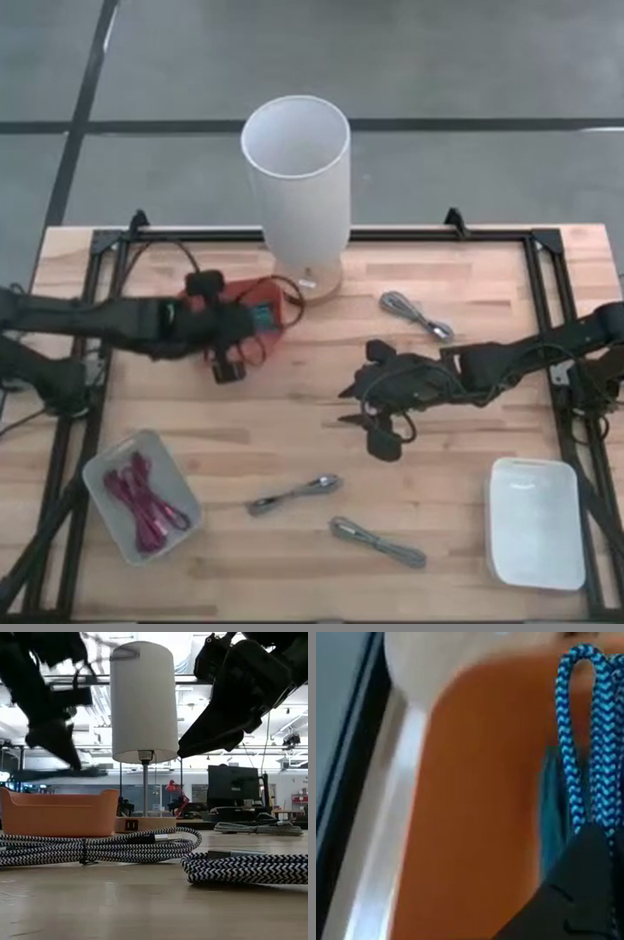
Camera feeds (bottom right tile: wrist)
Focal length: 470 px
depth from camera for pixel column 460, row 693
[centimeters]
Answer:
I'd estimate 20.4 centimeters.
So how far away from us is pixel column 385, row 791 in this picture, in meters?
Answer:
Estimated at 0.337 meters.
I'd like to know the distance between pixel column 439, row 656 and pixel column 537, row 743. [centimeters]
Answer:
They're about 8.2 centimeters apart.
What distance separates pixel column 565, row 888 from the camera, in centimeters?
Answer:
Around 7.4 centimeters.
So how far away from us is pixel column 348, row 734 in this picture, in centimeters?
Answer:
Pixel column 348, row 734 sits about 34.8 centimeters away.
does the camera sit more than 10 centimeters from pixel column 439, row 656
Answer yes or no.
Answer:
yes
